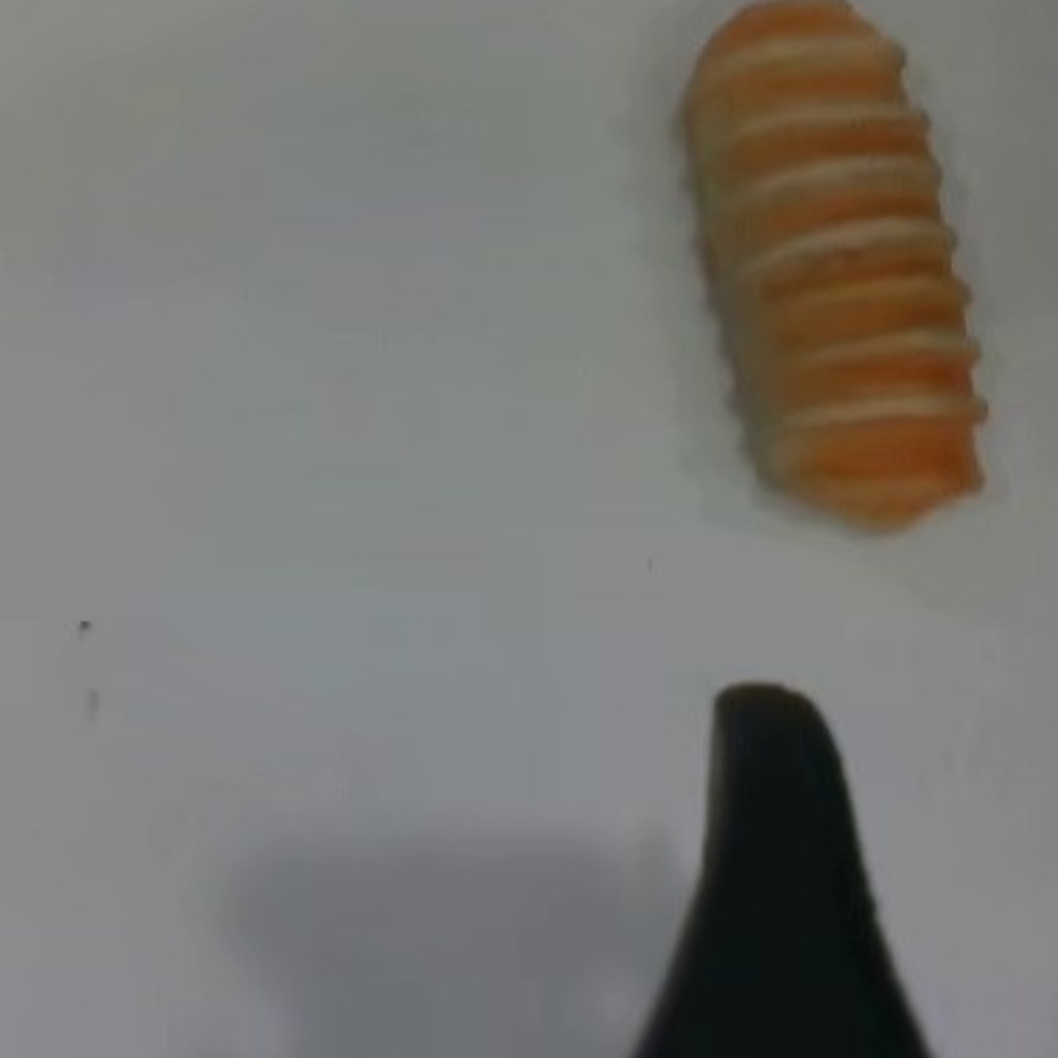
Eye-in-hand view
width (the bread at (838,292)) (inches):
2.5
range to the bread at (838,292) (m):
0.438
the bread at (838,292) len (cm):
14.8
